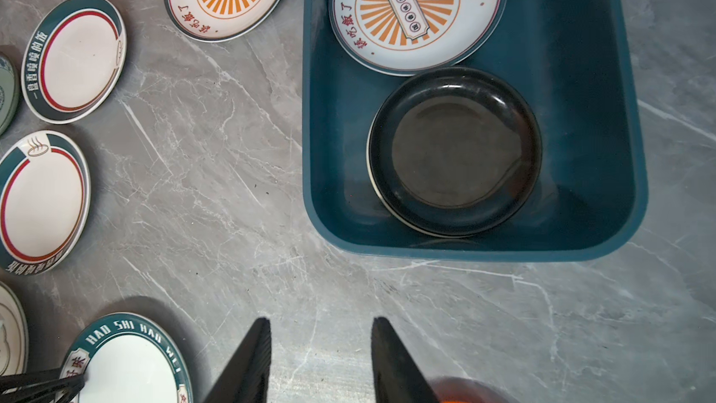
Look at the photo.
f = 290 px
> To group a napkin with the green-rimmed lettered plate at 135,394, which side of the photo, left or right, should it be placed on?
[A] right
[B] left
B
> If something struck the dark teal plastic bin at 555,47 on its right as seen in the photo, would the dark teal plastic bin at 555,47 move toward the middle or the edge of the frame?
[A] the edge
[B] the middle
B
